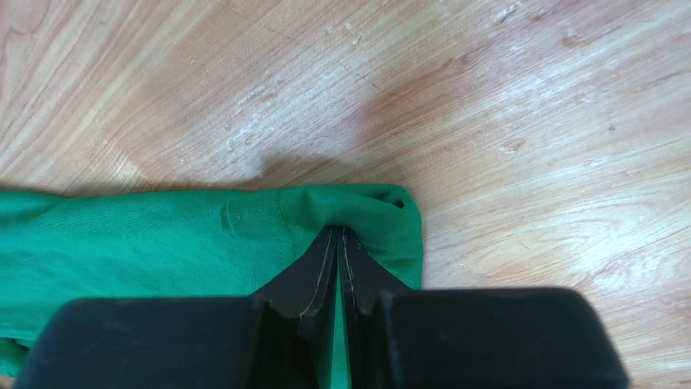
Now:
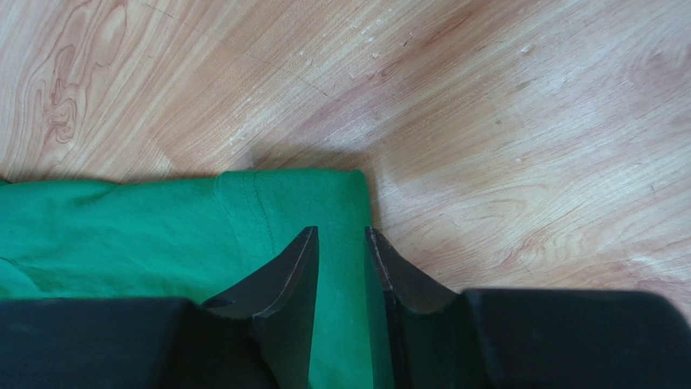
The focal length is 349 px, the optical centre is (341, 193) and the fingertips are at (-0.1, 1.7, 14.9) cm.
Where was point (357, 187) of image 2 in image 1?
[407, 202]
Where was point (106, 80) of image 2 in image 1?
[30, 55]
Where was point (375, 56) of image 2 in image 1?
[456, 35]
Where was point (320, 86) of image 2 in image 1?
[368, 74]
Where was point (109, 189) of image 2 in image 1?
[49, 205]
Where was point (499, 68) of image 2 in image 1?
[631, 58]
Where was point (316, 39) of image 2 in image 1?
[371, 7]
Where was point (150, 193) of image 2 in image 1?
[112, 211]
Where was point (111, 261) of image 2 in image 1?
[56, 291]
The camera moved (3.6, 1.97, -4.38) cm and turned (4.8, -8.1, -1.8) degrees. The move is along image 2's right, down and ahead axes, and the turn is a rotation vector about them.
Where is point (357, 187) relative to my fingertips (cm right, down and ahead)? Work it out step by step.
Same point in image 1: (407, 202)
Lens distortion: small
Corrected for the turn = (407, 202) rotated by (-4.8, 8.1, 1.8) degrees = (460, 235)
Disparity in x = 460 - 357 = 103 px
Pixels from centre = 460 - 341 = 119 px
Depth = (focal length * move right - pixels from centre * move ahead) / disparity = (349 * 3.6 - 119 * (-4.38)) / 103 = (1256.4 - (-521.22)) / 103 = 1777.62 / 103 = 17.3 cm
Right of the camera = (x - centre x) * depth / focal length = (357 - 341) * 17.3 / 349 = 0.8 cm
Down from the camera = (y - centre y) * depth / focal length = (187 - 193) * 17.3 / 349 = -0.3 cm
From the fingertips = (right, down, depth) - fingertips = (0.8, -0.3, 17.3) - (-0.1, 1.7, 14.9) = (0.9, -2.0, 2.4) cm
Would the fingertips close on that exact spot? no
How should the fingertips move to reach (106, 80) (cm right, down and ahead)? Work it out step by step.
Same point in image 1: (30, 55)
Lens distortion: small, but the parallax is too slight for a reliable depth
Depth by eye: about 20.4 cm
Right of the camera: about -13.9 cm
Down from the camera: about -6.7 cm
From the fingertips = (right, down, depth) - fingertips = (-13.9, -6.7, 20.4) - (-0.1, 1.7, 14.9) = (-13.8, -8.4, 5.5) cm
Would the fingertips close on that exact spot? no
